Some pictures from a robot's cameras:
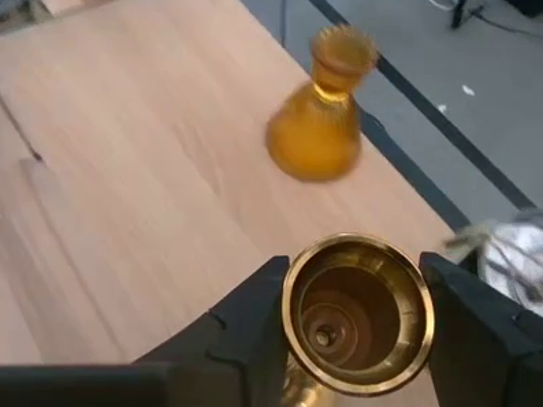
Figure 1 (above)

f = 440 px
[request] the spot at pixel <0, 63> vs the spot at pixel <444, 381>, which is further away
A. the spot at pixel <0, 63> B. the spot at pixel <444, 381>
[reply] A. the spot at pixel <0, 63>
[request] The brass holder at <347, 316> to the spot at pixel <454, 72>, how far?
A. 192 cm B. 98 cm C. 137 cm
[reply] A. 192 cm
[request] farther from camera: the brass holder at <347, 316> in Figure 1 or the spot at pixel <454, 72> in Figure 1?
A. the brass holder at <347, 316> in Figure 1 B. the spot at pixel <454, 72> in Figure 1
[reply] B. the spot at pixel <454, 72> in Figure 1
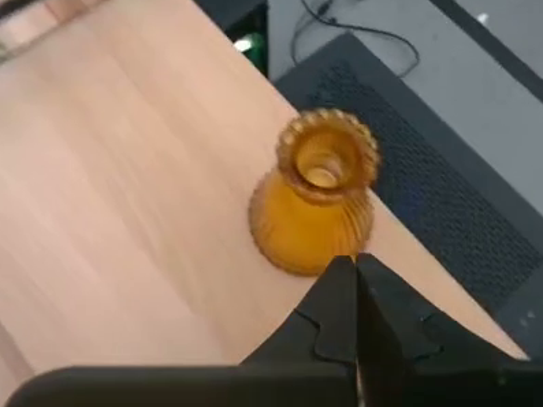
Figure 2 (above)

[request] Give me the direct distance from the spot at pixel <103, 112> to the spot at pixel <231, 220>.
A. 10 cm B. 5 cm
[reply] A. 10 cm
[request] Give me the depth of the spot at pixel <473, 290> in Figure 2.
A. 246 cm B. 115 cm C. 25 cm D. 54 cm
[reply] D. 54 cm
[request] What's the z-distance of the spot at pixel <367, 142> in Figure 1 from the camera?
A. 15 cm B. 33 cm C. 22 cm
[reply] B. 33 cm
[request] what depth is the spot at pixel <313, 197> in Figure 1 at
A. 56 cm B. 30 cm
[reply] B. 30 cm
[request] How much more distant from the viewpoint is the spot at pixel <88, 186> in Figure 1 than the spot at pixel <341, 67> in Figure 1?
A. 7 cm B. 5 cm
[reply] B. 5 cm
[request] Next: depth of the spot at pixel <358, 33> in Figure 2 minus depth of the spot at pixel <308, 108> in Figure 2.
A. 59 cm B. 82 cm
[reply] B. 82 cm
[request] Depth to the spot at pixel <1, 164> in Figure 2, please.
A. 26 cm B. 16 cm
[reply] A. 26 cm
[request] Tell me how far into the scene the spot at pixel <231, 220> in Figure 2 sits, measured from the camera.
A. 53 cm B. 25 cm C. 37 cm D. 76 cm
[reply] B. 25 cm
